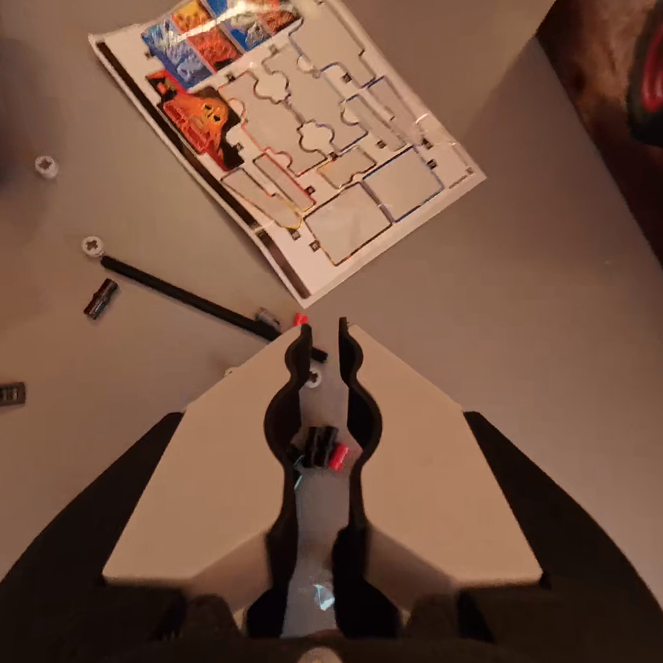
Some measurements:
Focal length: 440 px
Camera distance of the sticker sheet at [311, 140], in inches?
approx. 8.0 inches
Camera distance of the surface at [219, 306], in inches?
approx. 6.9 inches
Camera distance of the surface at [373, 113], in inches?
approx. 8.3 inches
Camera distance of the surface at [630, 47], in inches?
approx. 7.7 inches
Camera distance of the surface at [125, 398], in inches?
approx. 6.5 inches
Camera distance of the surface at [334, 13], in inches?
approx. 8.7 inches
